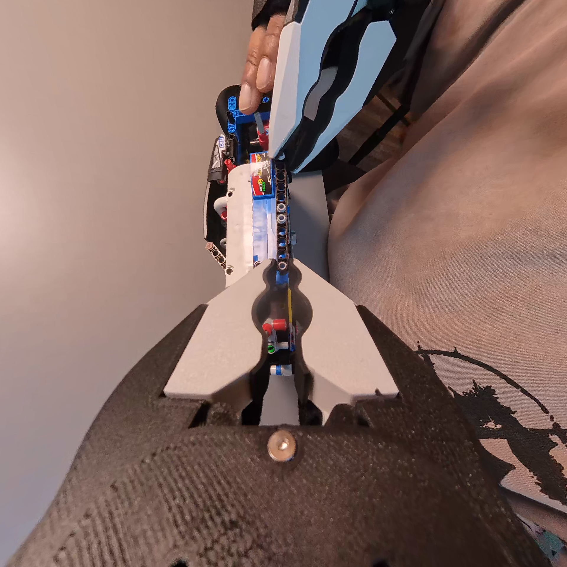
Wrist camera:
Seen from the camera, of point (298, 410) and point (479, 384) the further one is point (298, 410).
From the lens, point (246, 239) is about seventeen centimetres away.
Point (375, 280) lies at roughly twenty-six centimetres from the camera.
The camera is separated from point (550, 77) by nineteen centimetres.
